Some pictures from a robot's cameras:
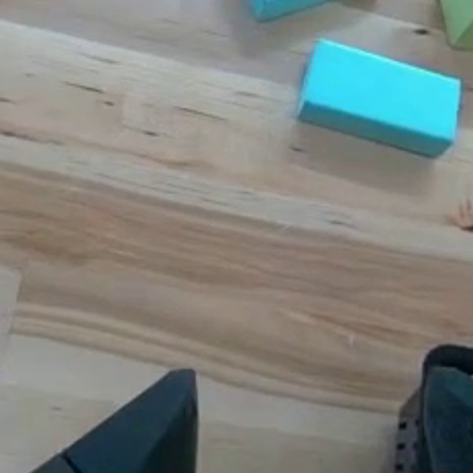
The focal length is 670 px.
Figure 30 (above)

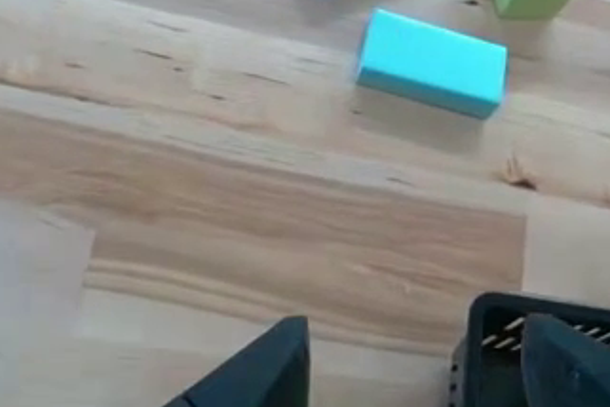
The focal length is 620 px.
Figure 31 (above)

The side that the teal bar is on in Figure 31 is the right.
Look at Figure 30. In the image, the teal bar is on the right.
